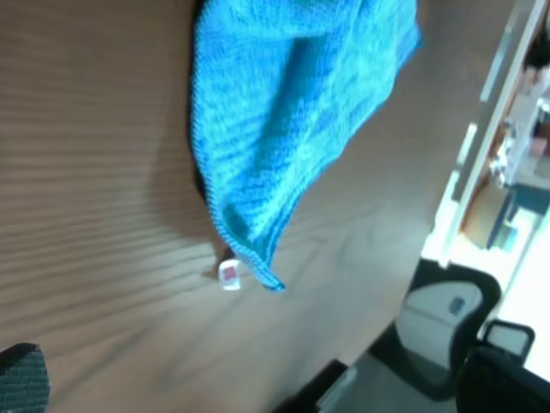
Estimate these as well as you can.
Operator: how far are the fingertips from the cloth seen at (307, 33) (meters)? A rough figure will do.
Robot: 0.17
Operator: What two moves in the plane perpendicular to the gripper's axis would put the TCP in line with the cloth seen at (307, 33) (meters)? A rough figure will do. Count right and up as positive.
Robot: [0.03, 0.05]
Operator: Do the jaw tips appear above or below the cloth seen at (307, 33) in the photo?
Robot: below
